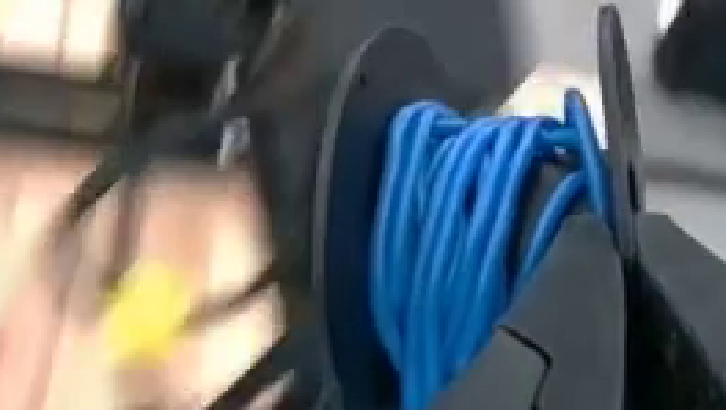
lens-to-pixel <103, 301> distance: 61.1 cm
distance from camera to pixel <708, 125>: 232.8 cm
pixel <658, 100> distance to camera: 234.6 cm
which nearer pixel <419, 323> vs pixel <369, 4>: pixel <419, 323>
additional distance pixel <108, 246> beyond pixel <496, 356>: 56.8 cm
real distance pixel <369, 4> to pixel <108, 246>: 43.8 cm
